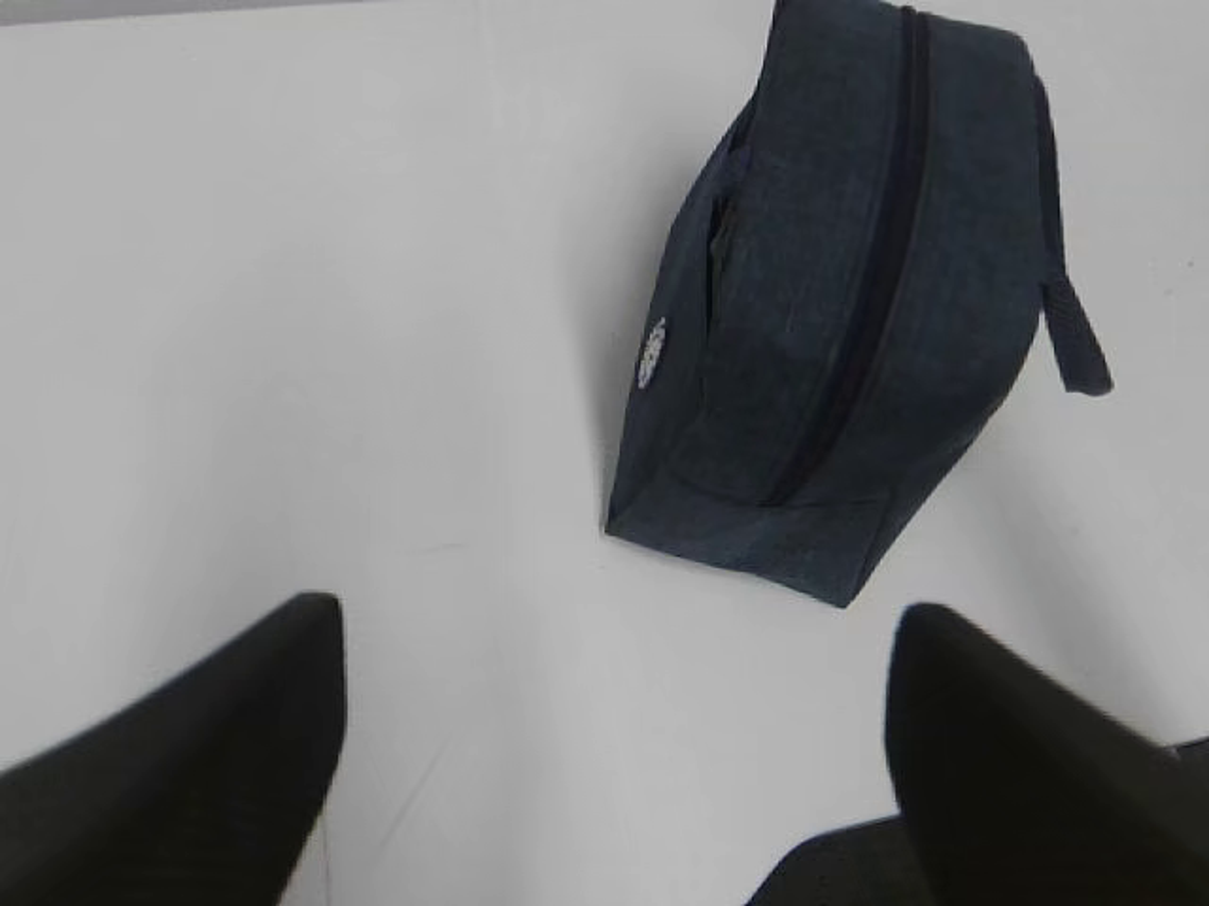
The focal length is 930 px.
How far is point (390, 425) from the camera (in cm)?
48.3
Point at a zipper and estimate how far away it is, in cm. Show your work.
Position in the image: (903, 180)
Opposite edges: (809, 477), (930, 43)
Size in pixels = sqrt((930 - 809)^2 + (477 - 43)^2) = 451 px
Actual size: about 17.0 cm
Distance = focal length * actual size / size in pixels = 930 * 17.0 / 451 = 35.1 cm
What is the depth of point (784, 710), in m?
0.421
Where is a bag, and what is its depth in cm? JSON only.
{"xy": [862, 268], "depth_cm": 31.4}
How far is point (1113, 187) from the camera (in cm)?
59.7
